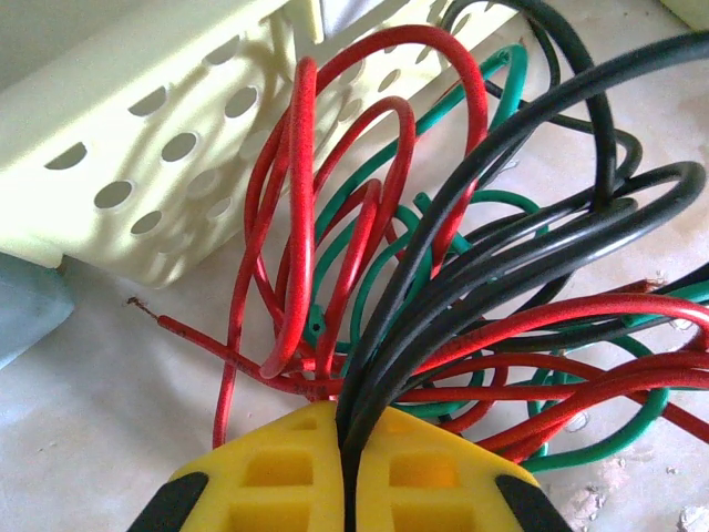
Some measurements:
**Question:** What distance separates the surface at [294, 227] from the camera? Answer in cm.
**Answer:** Approx. 6.5 cm.

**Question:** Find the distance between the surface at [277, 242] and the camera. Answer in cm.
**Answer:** Approx. 13.4 cm.

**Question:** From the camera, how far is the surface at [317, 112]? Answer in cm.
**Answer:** Approx. 10.6 cm.

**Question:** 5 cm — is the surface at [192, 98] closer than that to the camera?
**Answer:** No.

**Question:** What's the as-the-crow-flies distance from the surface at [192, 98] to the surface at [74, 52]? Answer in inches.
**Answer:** Approx. 0.9 in.

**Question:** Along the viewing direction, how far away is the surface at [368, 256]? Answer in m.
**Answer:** Approx. 0.091 m.

